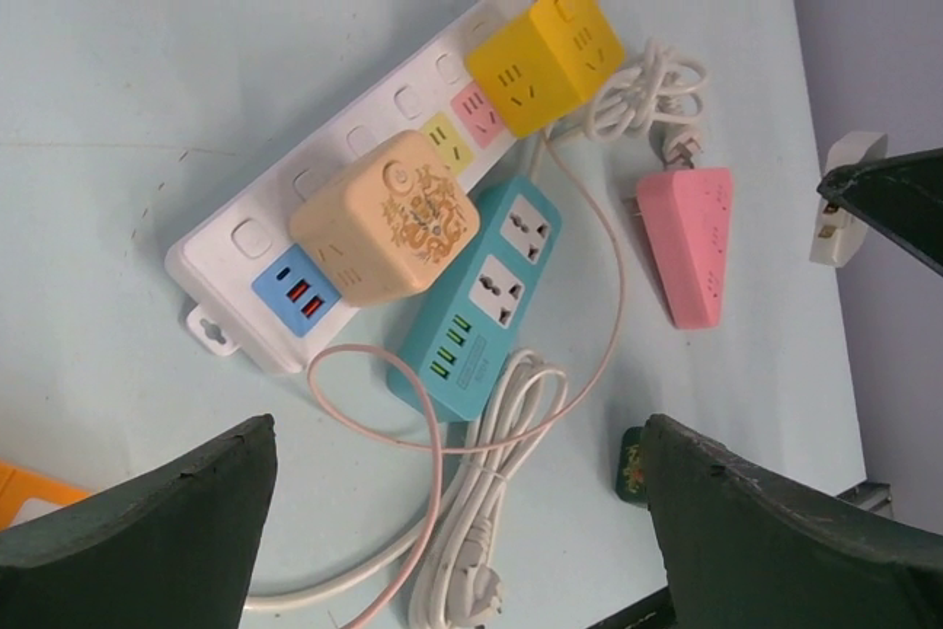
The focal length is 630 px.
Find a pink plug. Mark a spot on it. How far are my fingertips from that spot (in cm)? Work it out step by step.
Where the fingertips would meet: at (456, 431), depth ≈ 14.9 cm
Pink plug: at (683, 195), depth ≈ 47.4 cm
Ahead = object depth − fingertip depth = 47.4 − 14.9 = 32.5 cm
Right of the fingertips ≈ 16.8 cm
Down from the fingertips ≈ -13.6 cm
Distance = √(ahead² + right² + down²) = √(32.5² + 16.8² + (-13.6)²) = 39.0 cm
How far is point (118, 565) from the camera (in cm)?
8.0
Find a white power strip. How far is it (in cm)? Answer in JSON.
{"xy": [237, 262], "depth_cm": 27.6}
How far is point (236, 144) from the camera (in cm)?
31.5
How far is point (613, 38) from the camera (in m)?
0.368
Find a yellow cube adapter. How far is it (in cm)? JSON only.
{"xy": [542, 66], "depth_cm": 34.6}
